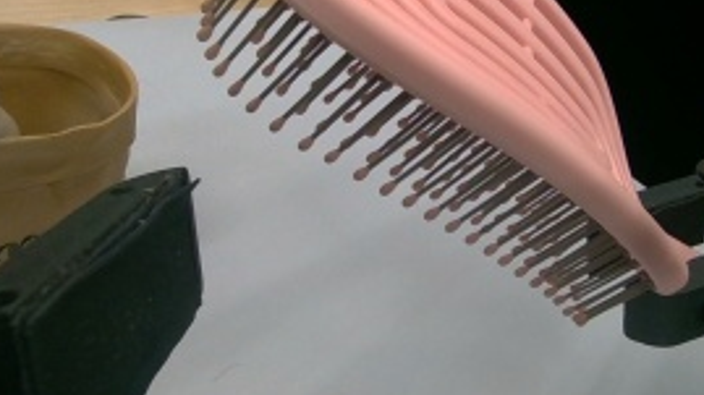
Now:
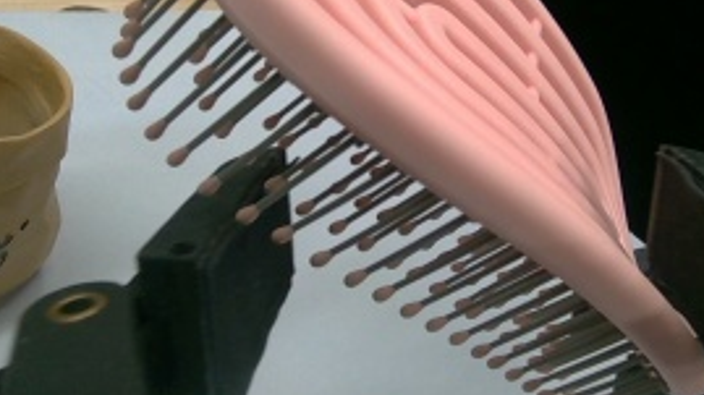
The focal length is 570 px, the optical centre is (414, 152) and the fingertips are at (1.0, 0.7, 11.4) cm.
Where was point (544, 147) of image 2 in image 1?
[538, 94]
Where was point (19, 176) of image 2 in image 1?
[99, 159]
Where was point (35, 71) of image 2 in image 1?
[103, 69]
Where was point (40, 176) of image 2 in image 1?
[115, 160]
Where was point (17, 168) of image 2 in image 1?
[97, 151]
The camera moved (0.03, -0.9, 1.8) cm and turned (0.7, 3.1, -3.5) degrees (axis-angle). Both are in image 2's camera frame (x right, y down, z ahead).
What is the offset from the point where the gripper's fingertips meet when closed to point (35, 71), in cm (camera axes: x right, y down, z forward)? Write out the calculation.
Match in image 1: (103, 69)
Lens distortion: small
Without the rotation = (103, 69) rotated by (-0.7, -3.1, 3.5) degrees = (68, 53)
Shift in x = 68 − 35 = 33 px
Pixels from centre = 68 − 414 = -346 px
Depth = (focal length × move right − pixels from centre × move ahead) ÷ shift = (570 × 0.03 − (-346) × 1.8) ÷ 33 = (17.1 − (-622.8)) ÷ 33 = 639.9 ÷ 33 = 19.4 cm
Right of the camera = (x − centre x) × depth ÷ focal length = (35 − 414) × 19.4 ÷ 570 = -12.9 cm
Down from the camera = (y − centre y) × depth ÷ focal length = (71 − 152) × 19.4 ÷ 570 = -2.8 cm
From the fingertips = (right, down, depth) − fingertips = (-12.9, -2.8, 19.4) − (1.0, 0.7, 11.4) = (-13.9, -3.5, 8.0) cm
Would the fingertips close on that exact spot? no
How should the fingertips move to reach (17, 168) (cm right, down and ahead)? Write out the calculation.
Match in image 1: (97, 151)
Lens distortion: small
Without the rotation = (97, 151) rotated by (-0.7, -3.1, 3.5) degrees = (56, 137)
Shift in x = 56 − 17 = 39 px
Pixels from centre = 56 − 414 = -358 px
Depth = (focal length × move right − pixels from centre × move ahead) ÷ shift = (570 × 0.03 − (-358) × 1.8) ÷ 39 = (17.1 − (-644.4)) ÷ 39 = 661.5 ÷ 39 = 17.0 cm
Right of the camera = (x − centre x) × depth ÷ focal length = (17 − 414) × 17.0 ÷ 570 = -11.8 cm
Down from the camera = (y − centre y) × depth ÷ focal length = (168 − 152) × 17.0 ÷ 570 = 0.5 cm
From the fingertips = (right, down, depth) − fingertips = (-11.8, 0.5, 17.0) − (1.0, 0.7, 11.4) = (-12.8, -0.2, 5.6) cm
Would the fingertips close on that exact spot? no
